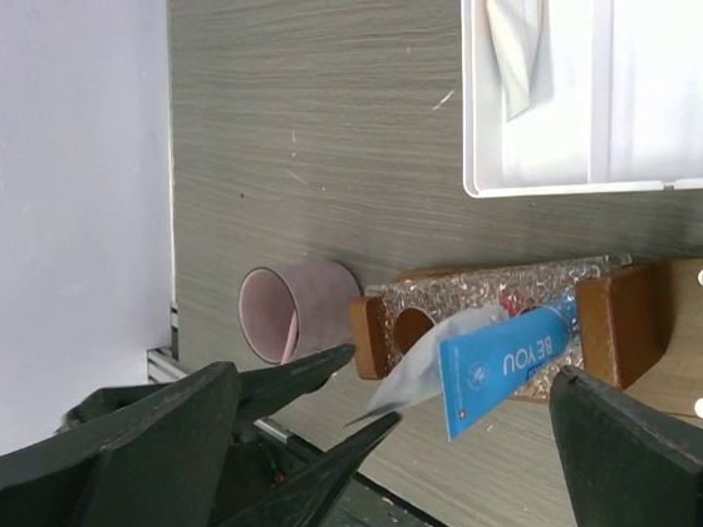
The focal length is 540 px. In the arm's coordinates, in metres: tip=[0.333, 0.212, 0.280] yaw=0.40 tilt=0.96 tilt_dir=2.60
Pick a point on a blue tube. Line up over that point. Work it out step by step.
Blue tube: at (493, 358)
Spot straight below the gripper: (601, 305)
Offset right in the image ≈ -0.031 m
Offset up in the image ≈ -0.023 m
Image right, in the arm's axes = (cos(yaw), sin(yaw)) = (cos(0.40), sin(0.40)) = (0.921, 0.389)
Image up, in the arm's axes = (-sin(yaw), cos(yaw)) = (-0.389, 0.921)
Move = offset right × image right + offset up × image up = -0.031 × (0.921, 0.389) + (-0.023) × (-0.389, 0.921) = (-0.020, -0.033) m
New position = tip + move = (0.333, 0.212) + (-0.020, -0.033) = (0.313, 0.179) m
Length of the move = √((-0.020)² + (-0.033)²) = 0.039 m
Lined up already (within 0.02 m)? 0.039 ≥ 0.02, so no
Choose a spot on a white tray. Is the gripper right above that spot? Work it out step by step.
White tray: at (701, 93)
Spot straight below the gripper: (601, 305)
Offset right in the image ≈ 0.019 m
Offset up in the image ≈ 0.116 m
Image right, in the arm's axes = (cos(yaw), sin(yaw)) = (cos(0.40), sin(0.40)) = (0.921, 0.389)
Image up, in the arm's axes = (-sin(yaw), cos(yaw)) = (-0.389, 0.921)
Move = offset right × image right + offset up × image up = 0.019 × (0.921, 0.389) + 0.116 × (-0.389, 0.921) = (-0.028, 0.114) m
New position = tip + move = (0.333, 0.212) + (-0.028, 0.114) = (0.305, 0.326) m
Length of the move = √((-0.028)² + 0.114²) = 0.117 m
Lined up (within 0.02 m)? 0.117 ≥ 0.02, so no
